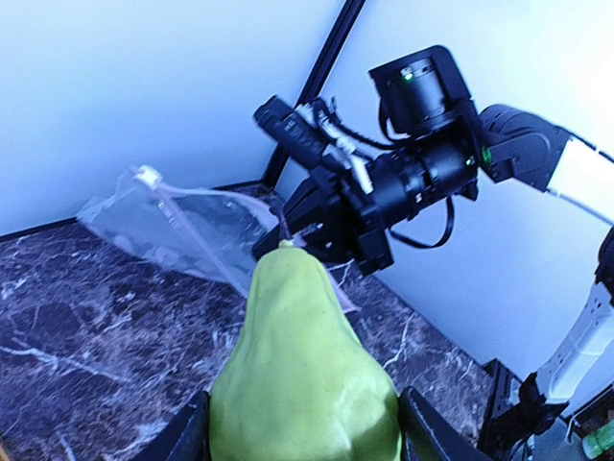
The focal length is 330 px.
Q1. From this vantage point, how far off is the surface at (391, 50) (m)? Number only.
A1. 0.626

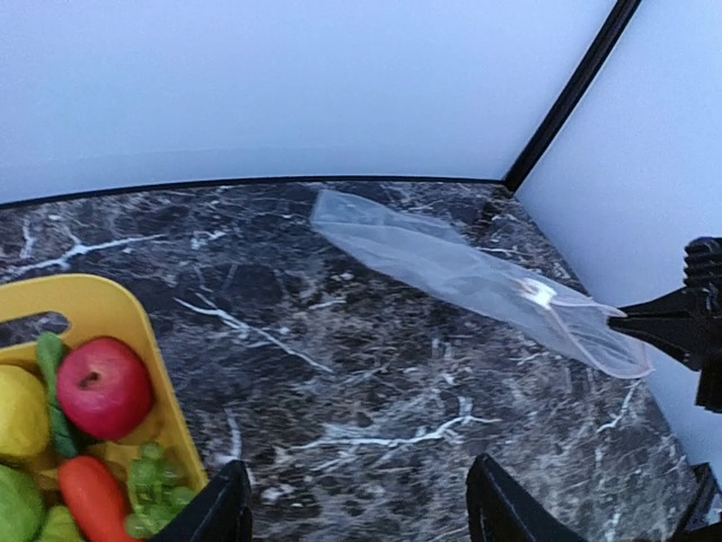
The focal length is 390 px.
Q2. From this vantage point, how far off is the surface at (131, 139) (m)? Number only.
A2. 0.401

